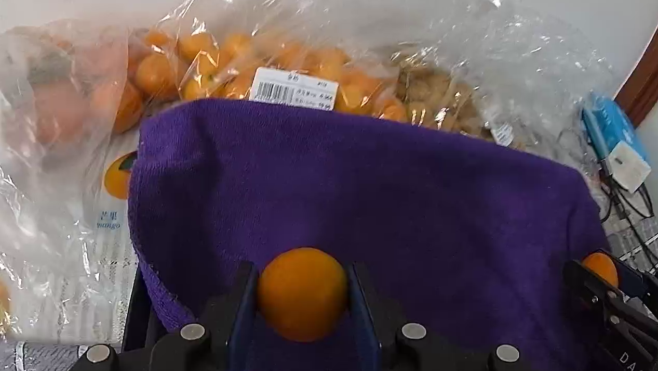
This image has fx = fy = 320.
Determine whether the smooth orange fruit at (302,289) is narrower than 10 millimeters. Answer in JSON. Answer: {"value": false}
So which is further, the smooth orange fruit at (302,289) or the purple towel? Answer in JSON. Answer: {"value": "purple towel"}
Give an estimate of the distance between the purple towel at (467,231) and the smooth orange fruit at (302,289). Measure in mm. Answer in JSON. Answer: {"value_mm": 146}
